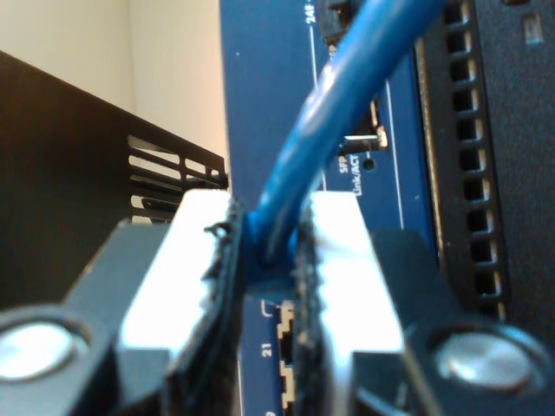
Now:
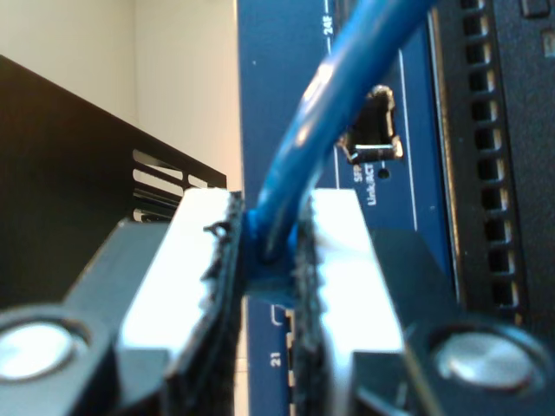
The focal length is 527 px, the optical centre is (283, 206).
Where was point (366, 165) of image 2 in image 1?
[351, 156]
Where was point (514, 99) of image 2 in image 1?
[495, 88]
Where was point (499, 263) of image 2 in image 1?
[482, 254]
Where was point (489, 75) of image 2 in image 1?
[470, 64]
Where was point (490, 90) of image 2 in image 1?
[471, 79]
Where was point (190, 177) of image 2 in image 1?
[187, 161]
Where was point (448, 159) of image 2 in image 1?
[431, 150]
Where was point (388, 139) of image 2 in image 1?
[373, 129]
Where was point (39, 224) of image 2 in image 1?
[36, 214]
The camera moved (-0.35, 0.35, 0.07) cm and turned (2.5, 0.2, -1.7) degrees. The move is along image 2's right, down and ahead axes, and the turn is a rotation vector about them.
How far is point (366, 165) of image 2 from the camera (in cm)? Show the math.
Same point in image 1: (351, 156)
Lens distortion: small
Corrected for the turn = (351, 156) rotated by (-2.5, -0.2, 1.7) degrees = (350, 181)
Shift in x = 350 − 366 = -16 px
Pixels from centre = 350 − 283 = 67 px
Depth = (focal length × move right − pixels from centre × move ahead) ÷ shift = (527 × (-0.35) − 67 × 0.07) ÷ (-16) = (-184.45 − 4.69) ÷ (-16) = -189.14 ÷ (-16) = 11.8 cm
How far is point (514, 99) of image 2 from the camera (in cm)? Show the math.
Same point in image 1: (495, 88)
Lens distortion: small
Corrected for the turn = (495, 88) rotated by (-2.5, -0.2, 1.7) degrees = (494, 118)
Shift in x = 494 − 514 = -20 px
Pixels from centre = 494 − 283 = 211 px
Depth = (focal length × move right − pixels from centre × move ahead) ÷ shift = (527 × (-0.35) − 211 × 0.07) ÷ (-20) = (-184.45 − 14.77) ÷ (-20) = -199.22 ÷ (-20) = 10.0 cm
